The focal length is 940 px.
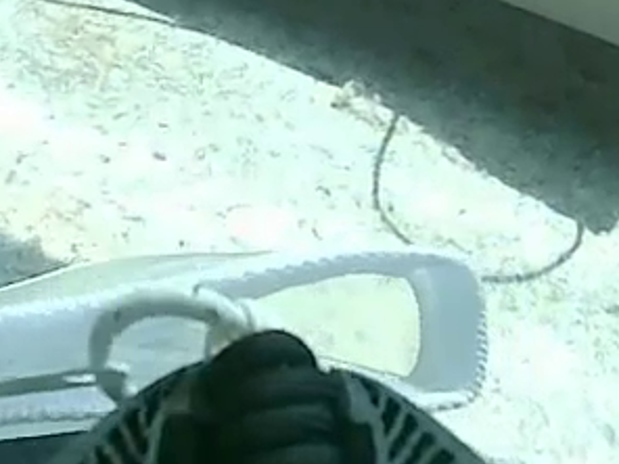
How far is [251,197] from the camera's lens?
0.402m

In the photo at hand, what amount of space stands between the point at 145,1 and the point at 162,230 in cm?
15.6

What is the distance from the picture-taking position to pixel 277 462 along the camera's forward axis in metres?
0.111

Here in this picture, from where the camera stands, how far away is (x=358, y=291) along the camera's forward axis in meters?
0.372

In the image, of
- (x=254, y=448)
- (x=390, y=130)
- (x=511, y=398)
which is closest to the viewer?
(x=254, y=448)

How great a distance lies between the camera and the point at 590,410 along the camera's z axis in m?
0.350

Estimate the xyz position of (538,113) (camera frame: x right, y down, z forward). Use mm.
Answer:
(113, -58, 460)

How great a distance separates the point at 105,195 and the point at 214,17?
0.441 feet

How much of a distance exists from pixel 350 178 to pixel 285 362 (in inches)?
11.61

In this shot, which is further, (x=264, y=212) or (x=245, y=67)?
(x=245, y=67)

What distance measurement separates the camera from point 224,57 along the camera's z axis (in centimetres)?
46.0

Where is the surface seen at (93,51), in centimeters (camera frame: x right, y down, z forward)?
(-10.3, -8.7, 45.3)

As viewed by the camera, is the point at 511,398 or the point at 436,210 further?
the point at 436,210

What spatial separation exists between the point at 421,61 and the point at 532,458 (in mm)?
221

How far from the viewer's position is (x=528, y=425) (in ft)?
1.123

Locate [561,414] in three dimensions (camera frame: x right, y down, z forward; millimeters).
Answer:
(93, 68, 347)

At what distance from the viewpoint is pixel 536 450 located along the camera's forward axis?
336 millimetres

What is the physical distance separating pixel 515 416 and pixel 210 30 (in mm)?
247

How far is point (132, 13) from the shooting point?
18.71 inches

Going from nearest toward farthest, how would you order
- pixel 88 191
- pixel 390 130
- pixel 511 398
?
pixel 511 398, pixel 88 191, pixel 390 130

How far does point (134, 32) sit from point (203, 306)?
343mm

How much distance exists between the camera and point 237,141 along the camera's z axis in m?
0.423
